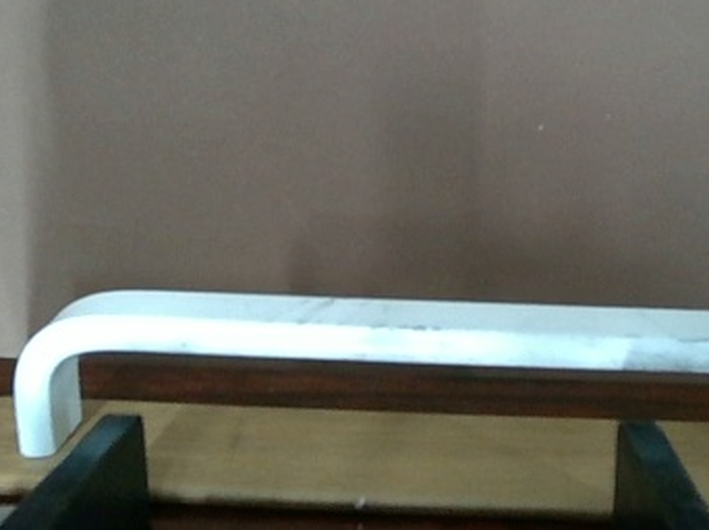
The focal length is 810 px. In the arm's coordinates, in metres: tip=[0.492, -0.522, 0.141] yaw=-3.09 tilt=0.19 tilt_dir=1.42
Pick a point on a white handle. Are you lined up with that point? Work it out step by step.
White handle: at (227, 326)
Where the gripper would land: (379, 463)
Error right in the picture ≈ -0.032 m
Error up in the picture ≈ 0.026 m
Picture right, in the arm's axes = (cos(yaw), sin(yaw)) = (cos(-3.09), sin(-3.09)) = (-0.999, -0.052)
Picture up, in the arm's axes = (-sin(yaw), cos(yaw)) = (0.052, -0.999)
Move = error right × picture right + error up × picture up = -0.032 × (-0.999, -0.052) + 0.026 × (0.052, -0.999) = (0.033, -0.024) m
Target = tip + move = (0.492, -0.522) + (0.033, -0.024) = (0.525, -0.546) m
Length of the move = √(0.033² + (-0.024)²) = 0.041 m
Lined up (within 0.02 m)? 0.041 ≥ 0.02, so no
